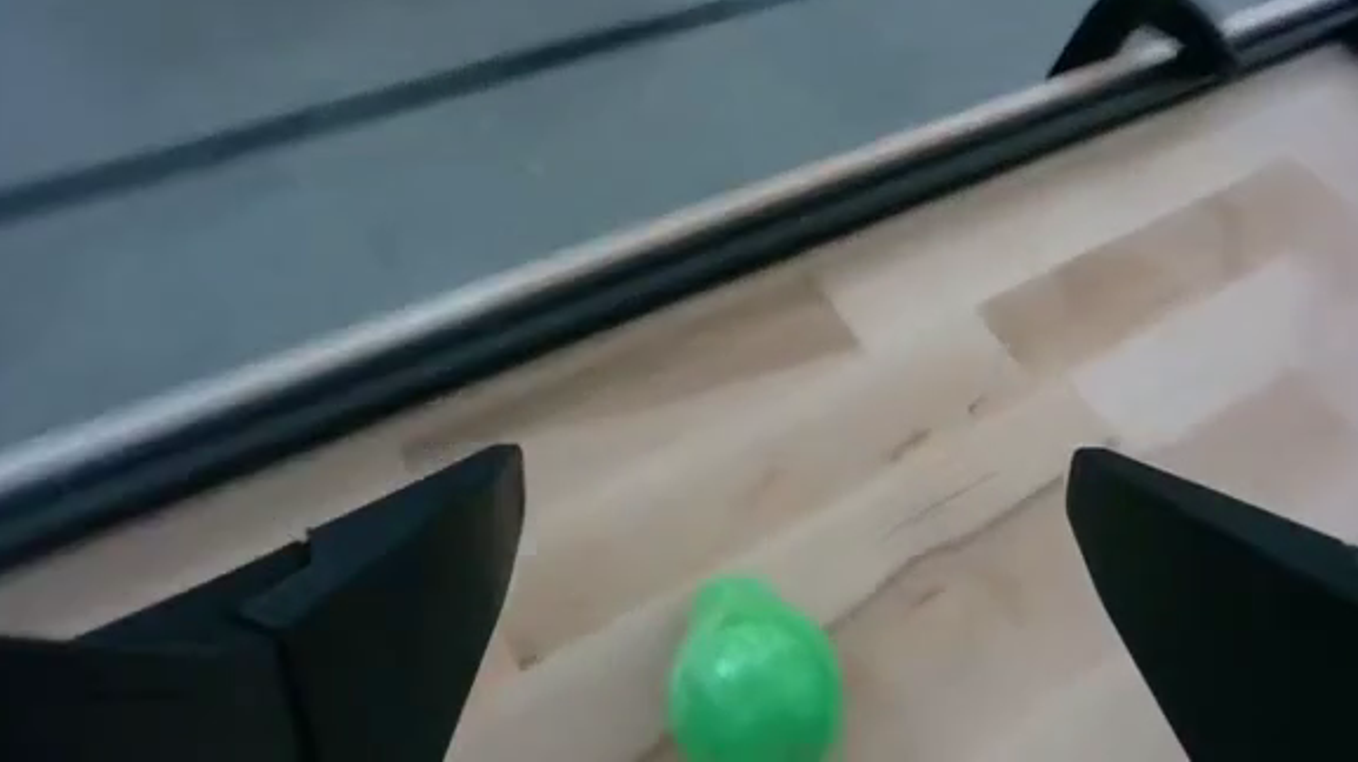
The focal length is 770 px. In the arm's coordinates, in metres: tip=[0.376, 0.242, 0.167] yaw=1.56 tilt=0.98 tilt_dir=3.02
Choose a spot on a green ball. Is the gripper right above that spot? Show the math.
Green ball: pixel (754, 687)
Where the gripper would land: (703, 672)
Gap right in the image ≈ 0.013 m
Gap up in the image ≈ -0.005 m
Image right, in the arm's axes = (cos(yaw), sin(yaw)) = (cos(1.56), sin(1.56)) = (0.011, 1.000)
Image up, in the arm's axes = (-sin(yaw), cos(yaw)) = (-1.000, 0.011)
Move = gap right · image right + gap up · image up = 0.013 · (0.011, 1.000) + (-0.005) · (-1.000, 0.011) = (0.005, 0.013) m
New position = tip + move = (0.376, 0.242) + (0.005, 0.013) = (0.381, 0.255) m
Distance to move = √(0.005² + 0.013²) = 0.014 m
Lined up (within 0.02 m)? 0.014 < 0.02, so yes
